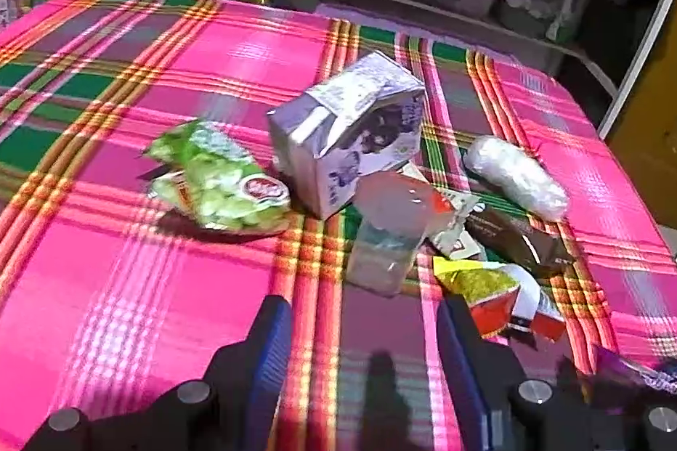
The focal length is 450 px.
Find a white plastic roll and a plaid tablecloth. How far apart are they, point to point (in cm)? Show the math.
White plastic roll: at (519, 177), depth ≈ 26.2 cm
Plaid tablecloth: at (10, 250), depth ≈ 15.3 cm
Difference across the image ≈ 25.6 cm
Depth difference = 26.2 − 15.3 = 10.9 cm
Distance = √(difference across the image² + depth difference²) = √(25.6² + 10.9²) = 27.8 cm
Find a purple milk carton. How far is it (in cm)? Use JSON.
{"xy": [351, 133], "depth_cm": 19.8}
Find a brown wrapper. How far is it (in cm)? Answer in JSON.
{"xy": [519, 239], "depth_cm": 22.5}
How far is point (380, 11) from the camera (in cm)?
112.4
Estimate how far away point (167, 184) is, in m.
0.168
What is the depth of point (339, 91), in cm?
19.7
